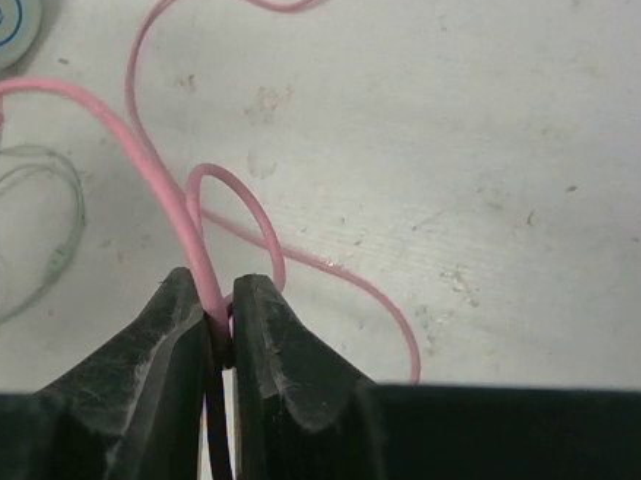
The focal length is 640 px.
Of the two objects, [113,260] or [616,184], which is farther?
[113,260]

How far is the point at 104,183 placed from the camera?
47.1 centimetres

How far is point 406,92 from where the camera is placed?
42.4cm

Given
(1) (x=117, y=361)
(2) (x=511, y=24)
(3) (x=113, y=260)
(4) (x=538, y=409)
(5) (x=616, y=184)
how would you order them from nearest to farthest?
(4) (x=538, y=409), (1) (x=117, y=361), (5) (x=616, y=184), (2) (x=511, y=24), (3) (x=113, y=260)

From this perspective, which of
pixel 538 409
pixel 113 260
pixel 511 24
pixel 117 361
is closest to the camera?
pixel 538 409

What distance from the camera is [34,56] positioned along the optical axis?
512mm

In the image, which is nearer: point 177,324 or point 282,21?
point 177,324

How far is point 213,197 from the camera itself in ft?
1.457

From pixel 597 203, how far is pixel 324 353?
1.089 ft

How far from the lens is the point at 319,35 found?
1.468ft

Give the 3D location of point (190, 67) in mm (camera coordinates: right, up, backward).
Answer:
(-99, 132, -470)

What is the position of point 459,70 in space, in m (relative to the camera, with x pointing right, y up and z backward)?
(0.088, 0.110, -0.418)

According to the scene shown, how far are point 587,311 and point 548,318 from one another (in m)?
0.021

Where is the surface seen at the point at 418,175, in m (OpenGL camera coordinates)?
(0.060, 0.041, -0.412)

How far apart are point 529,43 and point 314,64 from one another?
13.8 centimetres

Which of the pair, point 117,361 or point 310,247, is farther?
point 310,247

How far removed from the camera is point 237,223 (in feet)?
1.433

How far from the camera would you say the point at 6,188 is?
1.620 feet

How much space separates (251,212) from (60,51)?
0.234m

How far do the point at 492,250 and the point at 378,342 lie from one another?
0.286 feet

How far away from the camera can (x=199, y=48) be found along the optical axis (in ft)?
1.544

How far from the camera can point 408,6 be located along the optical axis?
0.434m

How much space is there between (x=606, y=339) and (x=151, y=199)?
0.997 ft
